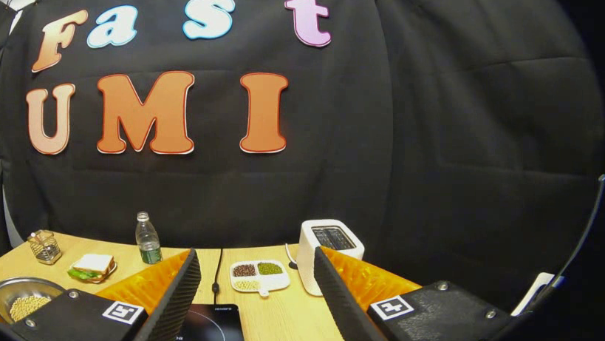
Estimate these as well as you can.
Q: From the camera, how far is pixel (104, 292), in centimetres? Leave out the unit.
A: 6.7
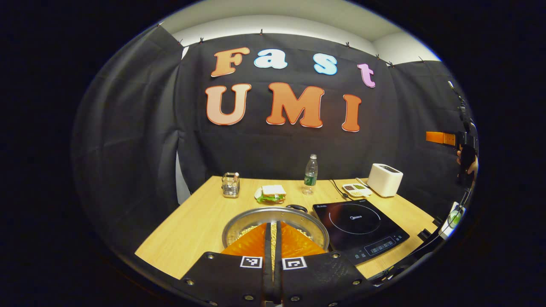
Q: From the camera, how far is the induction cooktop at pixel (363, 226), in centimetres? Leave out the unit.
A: 31.6
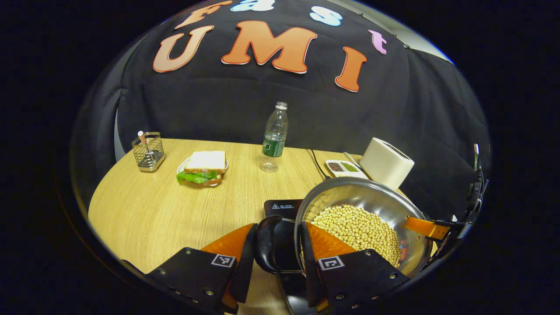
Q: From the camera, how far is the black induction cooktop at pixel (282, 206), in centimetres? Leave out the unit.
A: 23.8
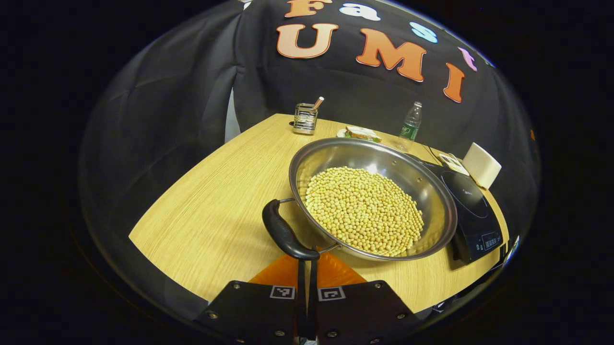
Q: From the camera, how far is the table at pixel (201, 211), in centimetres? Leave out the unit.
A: 19.7
